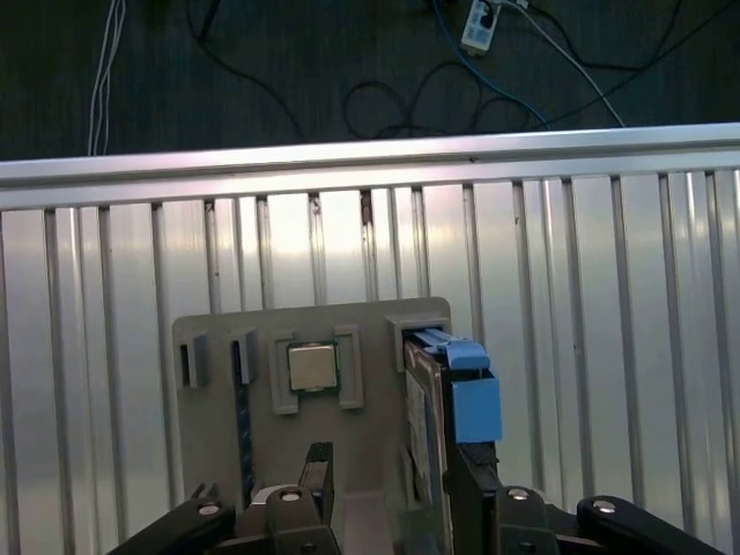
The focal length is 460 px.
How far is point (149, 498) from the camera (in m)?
0.343
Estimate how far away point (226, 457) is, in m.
0.339
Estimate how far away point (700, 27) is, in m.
1.267
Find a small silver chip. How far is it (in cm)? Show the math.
Pixel: (312, 361)
Edge pixels: (311, 343), (314, 390)
Span in pixels = √((314 − 311)² + (390 − 343)²) = 47 px
True span ≈ 3.4 cm
Distance from the camera = focal length × true span / span in pixels = 460 × 3.4 / 47 = 33.3 cm
